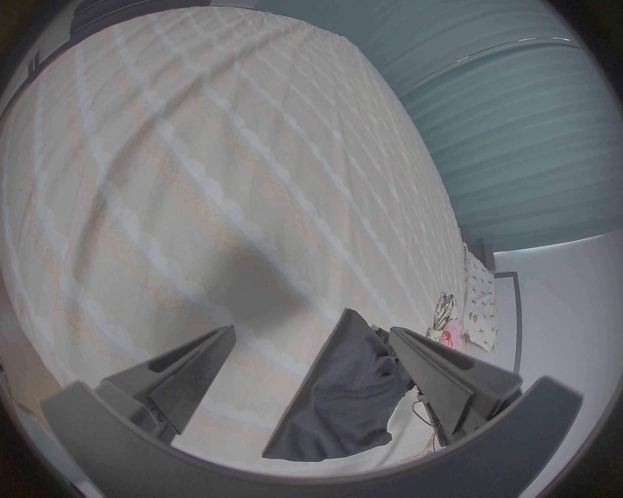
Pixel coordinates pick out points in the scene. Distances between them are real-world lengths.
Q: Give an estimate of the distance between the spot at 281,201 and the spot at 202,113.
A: about 13.7 centimeters
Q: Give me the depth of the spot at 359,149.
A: about 29.6 centimeters
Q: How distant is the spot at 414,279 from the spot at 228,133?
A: about 45.0 centimeters
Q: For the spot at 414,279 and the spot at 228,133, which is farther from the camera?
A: the spot at 414,279
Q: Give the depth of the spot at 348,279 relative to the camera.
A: about 23.0 centimeters
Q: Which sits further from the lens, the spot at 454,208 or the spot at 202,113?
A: the spot at 454,208
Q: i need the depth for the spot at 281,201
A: about 18.2 centimeters
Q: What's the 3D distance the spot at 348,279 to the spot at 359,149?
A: about 25.2 centimeters
